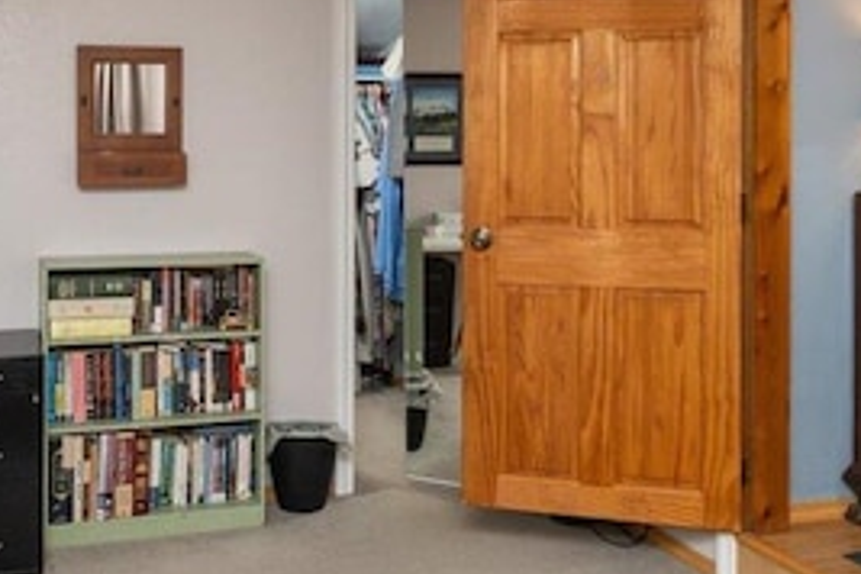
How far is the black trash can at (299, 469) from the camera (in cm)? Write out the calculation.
Endpoints: (303, 424), (303, 514)
Physical size: about 33.4 cm
Size in pixels = 514 - 424 = 90 px
Focal length: about 1080 px
Distance = focal length * physical size / size in pixels = 1080 * 33.4 / 90 = 400.8 cm
